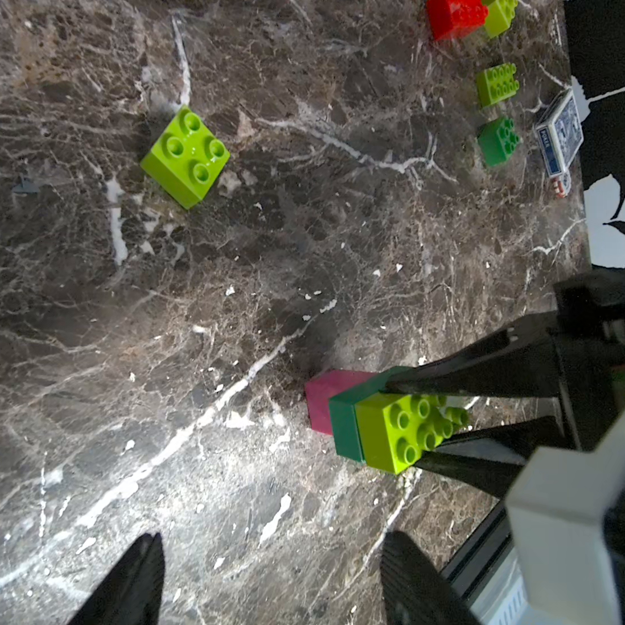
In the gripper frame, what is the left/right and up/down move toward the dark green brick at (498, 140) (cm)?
right: 23 centimetres; up: 7 centimetres
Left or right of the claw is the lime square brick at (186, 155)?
left
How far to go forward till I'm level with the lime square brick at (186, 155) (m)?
0.14 metres
